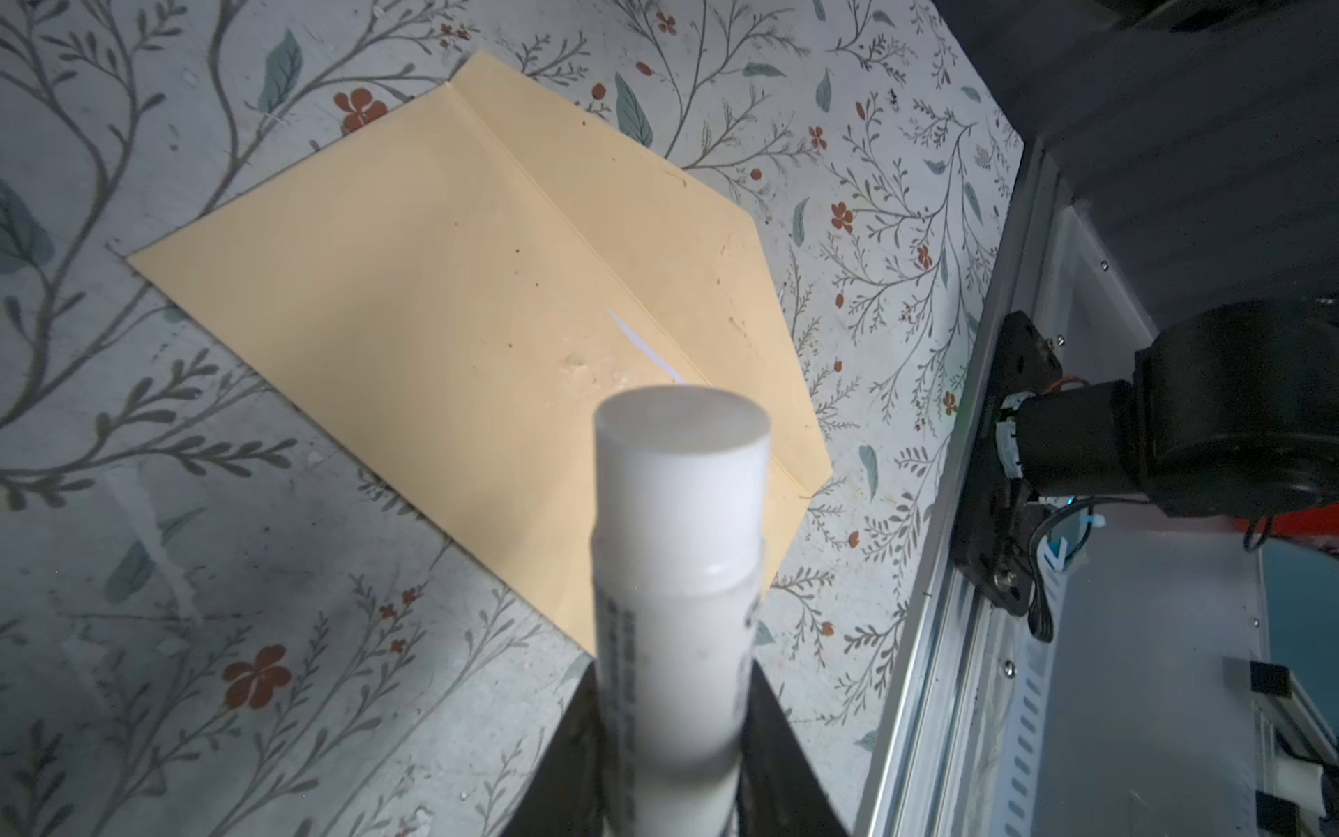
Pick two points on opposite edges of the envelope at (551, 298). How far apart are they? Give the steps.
Real size: about 14.6 cm
Opposite edges: (392, 486), (667, 162)
Apparent size = sqrt((667 - 392)^2 + (486 - 162)^2) = 425 px
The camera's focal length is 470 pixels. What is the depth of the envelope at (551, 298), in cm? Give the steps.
Depth = focal length * real size / apparent size = 470 * 14.6 / 425 = 16.1 cm
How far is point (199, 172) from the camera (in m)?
0.134
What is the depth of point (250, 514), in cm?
12.7
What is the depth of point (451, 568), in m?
0.149
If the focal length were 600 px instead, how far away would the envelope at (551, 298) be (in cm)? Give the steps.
Depth = focal length * real size / apparent size = 600 * 14.6 / 425 = 20.6 cm
